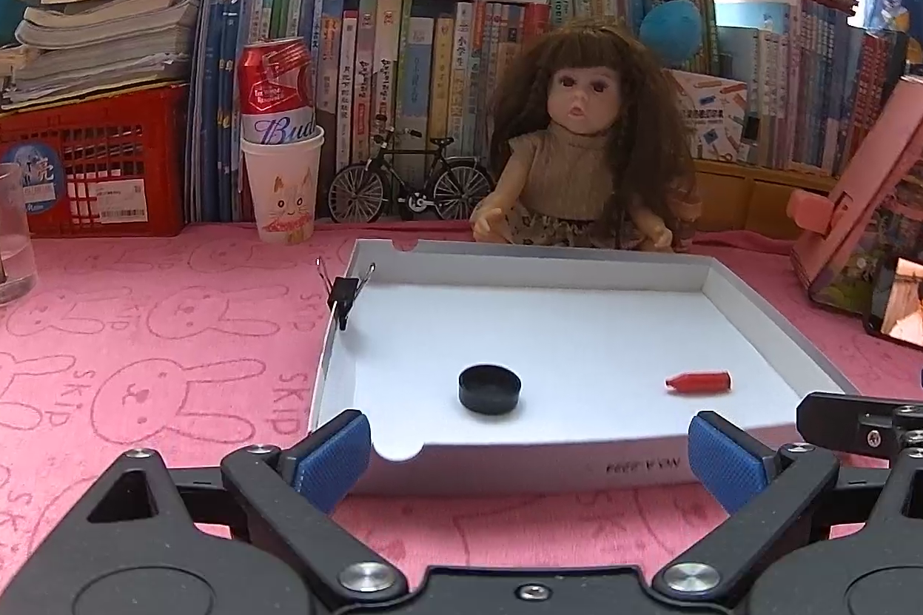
1. Which way would a fan aimed from the round black cap near column 489, row 390 at the black binder clip push the air, left or right as seen by the camera?
left
2. If someone at the camera is told to take the leftmost of the two, which do they pick, the round black cap near column 489, row 390 or the black binder clip?
the black binder clip
3. Pulled directly away from the camera, would the round black cap near column 489, row 390 lead the way ahead of the model bicycle?
no
4. Does `assert z(the model bicycle) >= z(the round black cap near column 489, row 390)` pass, with z the distance along the camera's optical axis?
yes
5. With y measured downward from the top of the image, whose center has the higher y number, the round black cap near column 489, row 390 or the model bicycle?
the round black cap
